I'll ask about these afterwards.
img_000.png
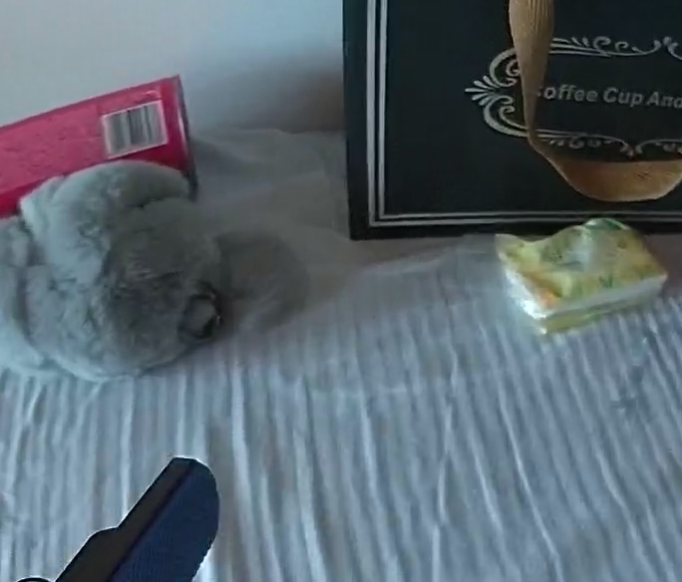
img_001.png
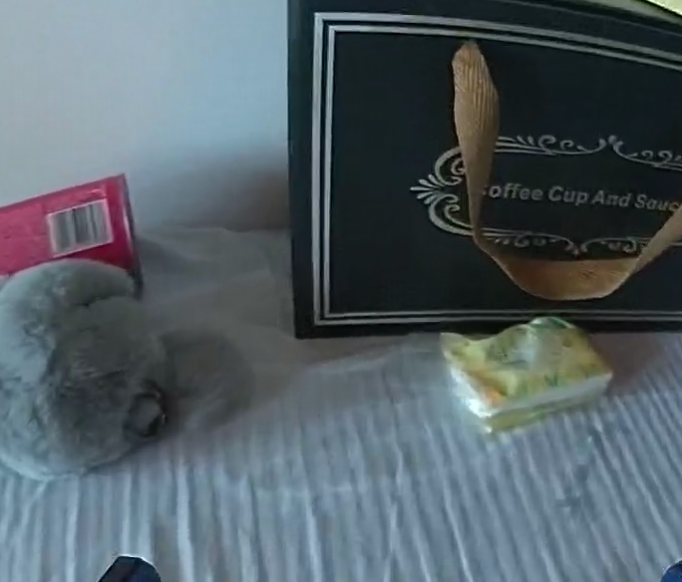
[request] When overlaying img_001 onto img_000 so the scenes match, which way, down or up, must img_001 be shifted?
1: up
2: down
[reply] 1
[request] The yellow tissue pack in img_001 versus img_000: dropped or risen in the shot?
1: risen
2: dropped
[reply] 2
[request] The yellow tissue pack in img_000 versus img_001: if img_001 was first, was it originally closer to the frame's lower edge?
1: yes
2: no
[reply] 1
